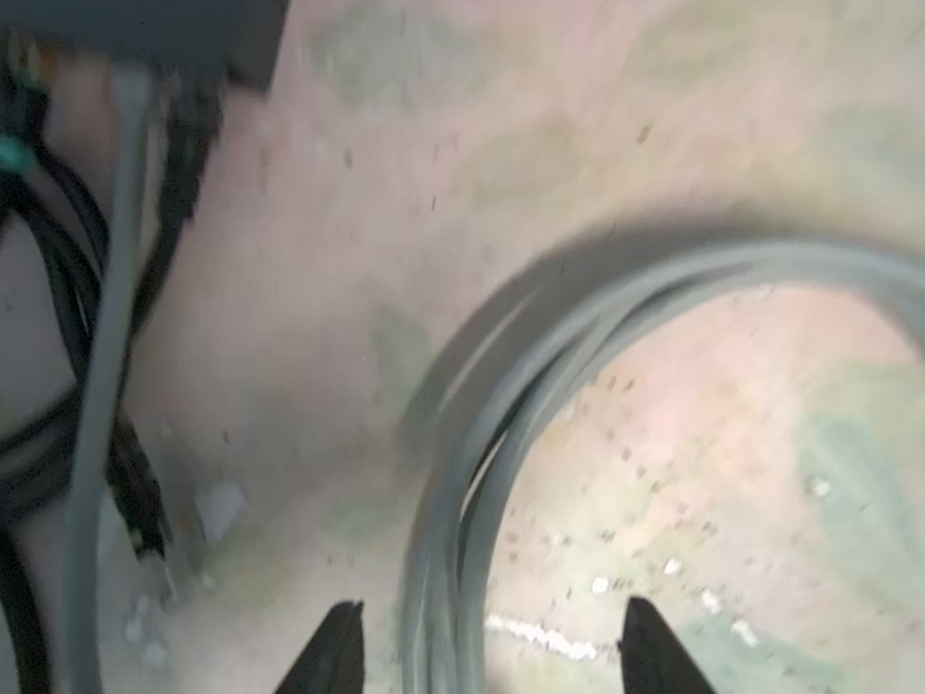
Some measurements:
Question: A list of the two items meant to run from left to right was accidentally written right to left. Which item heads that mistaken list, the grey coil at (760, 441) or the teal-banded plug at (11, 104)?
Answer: The grey coil.

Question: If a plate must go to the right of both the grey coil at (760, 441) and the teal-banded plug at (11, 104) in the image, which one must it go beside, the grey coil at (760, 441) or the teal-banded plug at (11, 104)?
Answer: The grey coil.

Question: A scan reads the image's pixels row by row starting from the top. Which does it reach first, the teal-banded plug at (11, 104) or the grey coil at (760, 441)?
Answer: The teal-banded plug.

